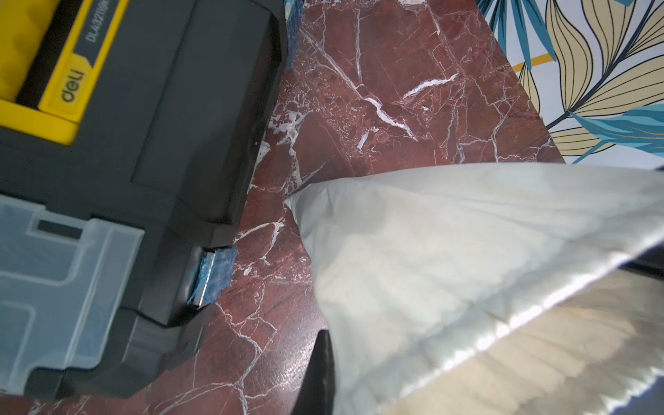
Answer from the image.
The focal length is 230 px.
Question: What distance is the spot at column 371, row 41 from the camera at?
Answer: 40.2 cm

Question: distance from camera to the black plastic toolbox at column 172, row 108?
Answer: 15.8 cm

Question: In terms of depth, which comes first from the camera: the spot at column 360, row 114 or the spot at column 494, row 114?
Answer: the spot at column 360, row 114

